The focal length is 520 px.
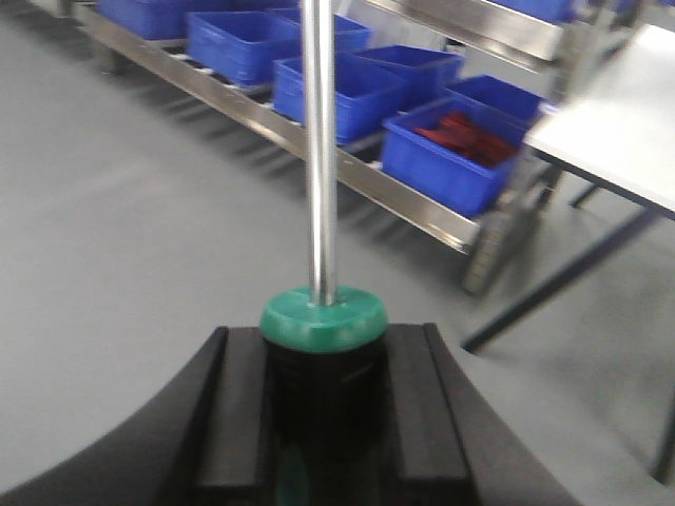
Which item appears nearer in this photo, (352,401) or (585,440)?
(352,401)

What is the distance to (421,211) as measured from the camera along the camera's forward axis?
1.503m

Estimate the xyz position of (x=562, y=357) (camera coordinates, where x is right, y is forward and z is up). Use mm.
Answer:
(726, 1615, -400)

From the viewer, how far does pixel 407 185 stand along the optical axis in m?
1.530

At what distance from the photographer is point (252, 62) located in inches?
71.39

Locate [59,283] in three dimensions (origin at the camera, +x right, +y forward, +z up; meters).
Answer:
(-0.763, 1.503, -0.158)

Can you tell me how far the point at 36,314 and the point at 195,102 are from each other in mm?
1282

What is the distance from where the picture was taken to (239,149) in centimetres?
218.1

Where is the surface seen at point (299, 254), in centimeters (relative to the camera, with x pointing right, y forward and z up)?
(-9.2, 176.3, -9.0)

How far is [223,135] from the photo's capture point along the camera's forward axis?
223.7 centimetres

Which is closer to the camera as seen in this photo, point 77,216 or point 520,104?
point 77,216

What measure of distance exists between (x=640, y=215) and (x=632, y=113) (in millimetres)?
301

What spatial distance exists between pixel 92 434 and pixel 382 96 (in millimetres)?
1250

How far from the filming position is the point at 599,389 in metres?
1.548

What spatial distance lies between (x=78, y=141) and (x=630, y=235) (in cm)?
188.1

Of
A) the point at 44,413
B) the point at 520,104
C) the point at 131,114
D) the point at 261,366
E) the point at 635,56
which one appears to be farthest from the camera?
the point at 131,114

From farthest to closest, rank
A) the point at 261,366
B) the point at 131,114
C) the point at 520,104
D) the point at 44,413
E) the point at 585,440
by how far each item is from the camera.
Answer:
the point at 131,114, the point at 520,104, the point at 585,440, the point at 44,413, the point at 261,366

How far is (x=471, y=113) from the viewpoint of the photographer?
5.800 ft

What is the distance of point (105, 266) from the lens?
158.1 cm

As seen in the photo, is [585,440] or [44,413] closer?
[44,413]

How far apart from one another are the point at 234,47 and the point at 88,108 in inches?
32.00

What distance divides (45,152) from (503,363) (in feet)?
5.751

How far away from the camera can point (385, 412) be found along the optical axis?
0.092 metres
